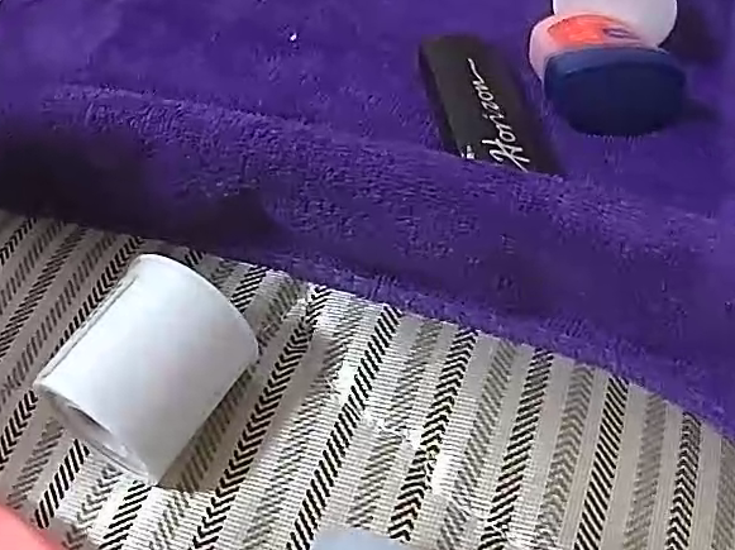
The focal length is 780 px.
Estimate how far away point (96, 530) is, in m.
0.136
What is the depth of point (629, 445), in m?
0.140
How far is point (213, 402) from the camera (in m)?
0.138
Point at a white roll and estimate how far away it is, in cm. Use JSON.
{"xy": [161, 347], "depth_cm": 12.7}
